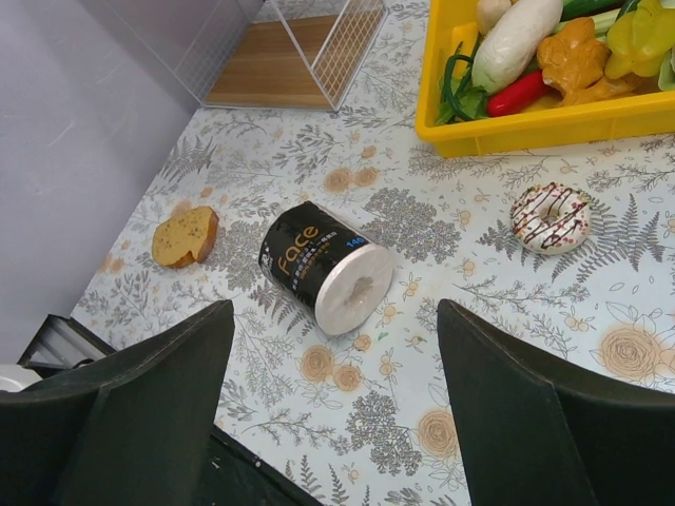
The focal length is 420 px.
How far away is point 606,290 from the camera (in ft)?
1.183

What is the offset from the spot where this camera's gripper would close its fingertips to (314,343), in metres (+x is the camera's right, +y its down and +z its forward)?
(-0.024, 0.076, 0.313)

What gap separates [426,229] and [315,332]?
0.169 meters

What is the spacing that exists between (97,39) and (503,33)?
59.9cm

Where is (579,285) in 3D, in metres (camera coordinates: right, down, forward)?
(0.219, 0.025, 0.372)

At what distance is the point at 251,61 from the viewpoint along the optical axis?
2.398 ft

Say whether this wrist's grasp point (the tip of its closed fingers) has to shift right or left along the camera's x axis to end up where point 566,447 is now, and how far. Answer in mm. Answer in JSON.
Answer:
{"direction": "right", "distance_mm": 38}

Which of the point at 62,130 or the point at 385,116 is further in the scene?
the point at 62,130

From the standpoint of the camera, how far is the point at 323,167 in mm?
568

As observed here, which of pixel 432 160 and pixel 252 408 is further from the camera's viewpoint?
pixel 432 160

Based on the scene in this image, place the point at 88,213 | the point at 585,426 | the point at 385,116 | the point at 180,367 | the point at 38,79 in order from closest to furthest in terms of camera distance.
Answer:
the point at 585,426
the point at 180,367
the point at 385,116
the point at 38,79
the point at 88,213

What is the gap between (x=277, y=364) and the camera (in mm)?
472

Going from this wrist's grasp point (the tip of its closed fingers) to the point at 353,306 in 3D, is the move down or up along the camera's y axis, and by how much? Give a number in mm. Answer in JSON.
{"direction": "down", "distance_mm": 29}

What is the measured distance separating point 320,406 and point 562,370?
37.5 centimetres

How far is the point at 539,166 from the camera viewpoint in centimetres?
43.4

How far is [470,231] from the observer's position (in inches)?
17.21

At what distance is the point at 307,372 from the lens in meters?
0.451

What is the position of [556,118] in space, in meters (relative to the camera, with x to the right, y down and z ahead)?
(0.202, -0.129, 0.380)

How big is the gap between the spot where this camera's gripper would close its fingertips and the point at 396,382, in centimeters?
28.4

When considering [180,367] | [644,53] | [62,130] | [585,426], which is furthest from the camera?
[62,130]

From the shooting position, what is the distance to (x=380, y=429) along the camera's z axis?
1.296 ft

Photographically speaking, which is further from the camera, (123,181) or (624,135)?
(123,181)

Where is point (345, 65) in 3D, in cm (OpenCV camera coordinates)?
(1.1, -28.6, 61.6)

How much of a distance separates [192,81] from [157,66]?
2.42 inches

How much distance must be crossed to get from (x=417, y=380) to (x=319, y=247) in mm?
159

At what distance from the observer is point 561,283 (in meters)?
0.379

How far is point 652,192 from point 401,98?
31.3cm
